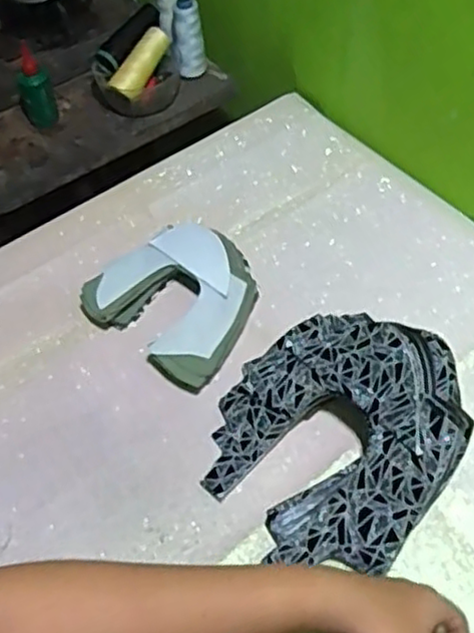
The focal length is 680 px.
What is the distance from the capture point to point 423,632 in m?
0.438

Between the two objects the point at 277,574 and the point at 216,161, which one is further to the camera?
the point at 216,161

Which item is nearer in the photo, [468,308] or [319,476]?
[319,476]

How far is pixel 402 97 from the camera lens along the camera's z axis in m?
0.790

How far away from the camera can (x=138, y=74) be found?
915 mm

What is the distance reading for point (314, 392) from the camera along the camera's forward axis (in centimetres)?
61.2

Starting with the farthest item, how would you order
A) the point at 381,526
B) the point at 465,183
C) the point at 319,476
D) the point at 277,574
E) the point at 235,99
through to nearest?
the point at 235,99, the point at 465,183, the point at 319,476, the point at 381,526, the point at 277,574

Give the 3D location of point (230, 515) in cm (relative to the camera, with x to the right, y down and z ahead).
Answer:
(-0.6, 16.8, 60.5)

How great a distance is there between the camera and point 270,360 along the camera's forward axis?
0.630m

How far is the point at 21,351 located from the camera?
702mm

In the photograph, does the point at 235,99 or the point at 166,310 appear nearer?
the point at 166,310

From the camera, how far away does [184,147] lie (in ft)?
2.830

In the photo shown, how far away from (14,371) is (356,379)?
33.9 cm

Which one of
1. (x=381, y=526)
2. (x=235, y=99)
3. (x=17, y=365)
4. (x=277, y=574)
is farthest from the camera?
(x=235, y=99)

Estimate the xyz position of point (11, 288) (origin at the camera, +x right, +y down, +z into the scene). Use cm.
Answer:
(-24.7, -3.1, 74.1)

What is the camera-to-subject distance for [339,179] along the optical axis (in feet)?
2.730

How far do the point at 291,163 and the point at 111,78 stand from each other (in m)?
0.267

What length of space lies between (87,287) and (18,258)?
0.108 meters

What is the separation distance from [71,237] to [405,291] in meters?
0.376

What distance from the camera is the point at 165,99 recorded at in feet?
2.977

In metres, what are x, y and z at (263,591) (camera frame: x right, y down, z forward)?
(0.014, 0.154, 0.407)

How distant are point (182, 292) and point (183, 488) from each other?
0.220 m

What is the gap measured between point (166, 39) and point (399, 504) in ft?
2.197
